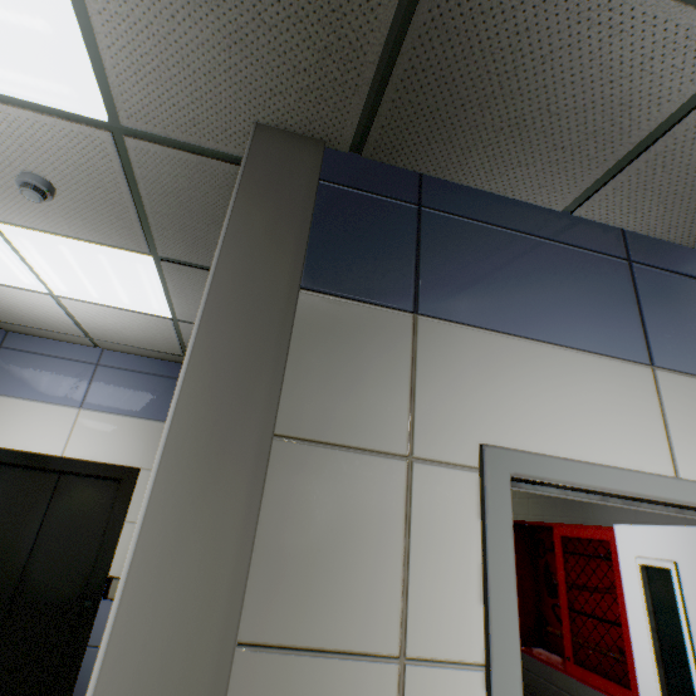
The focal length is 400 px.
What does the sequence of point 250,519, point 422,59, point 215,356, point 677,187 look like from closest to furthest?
1. point 250,519
2. point 215,356
3. point 422,59
4. point 677,187

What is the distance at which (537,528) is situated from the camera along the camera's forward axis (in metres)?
4.19

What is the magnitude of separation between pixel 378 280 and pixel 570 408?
82 centimetres

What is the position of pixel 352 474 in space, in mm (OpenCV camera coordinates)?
(10, 369, 1204)

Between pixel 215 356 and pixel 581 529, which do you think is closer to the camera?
pixel 215 356

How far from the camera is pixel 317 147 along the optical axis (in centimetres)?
158

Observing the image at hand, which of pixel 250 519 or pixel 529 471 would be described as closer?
pixel 250 519

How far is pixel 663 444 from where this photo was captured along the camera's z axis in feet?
5.06

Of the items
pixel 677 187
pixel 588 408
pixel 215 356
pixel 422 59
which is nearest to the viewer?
pixel 215 356

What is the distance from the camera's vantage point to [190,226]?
2200 millimetres

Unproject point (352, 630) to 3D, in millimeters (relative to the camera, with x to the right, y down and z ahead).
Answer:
(8, 722, 1069)

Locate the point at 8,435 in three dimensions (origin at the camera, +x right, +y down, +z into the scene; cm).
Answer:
(-341, 87, 389)

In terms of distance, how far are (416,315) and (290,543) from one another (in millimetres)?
835

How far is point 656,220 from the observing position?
1853mm

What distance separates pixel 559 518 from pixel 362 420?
3.57 metres

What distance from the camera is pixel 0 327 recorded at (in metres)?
4.10

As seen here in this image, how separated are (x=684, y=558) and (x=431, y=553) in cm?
179

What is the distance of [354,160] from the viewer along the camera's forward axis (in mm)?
1644

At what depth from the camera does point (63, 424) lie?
406 centimetres

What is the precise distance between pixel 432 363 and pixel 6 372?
4723mm

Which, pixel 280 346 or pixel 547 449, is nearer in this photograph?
pixel 280 346

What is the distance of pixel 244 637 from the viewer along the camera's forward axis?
3.28ft

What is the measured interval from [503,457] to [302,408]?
652 millimetres
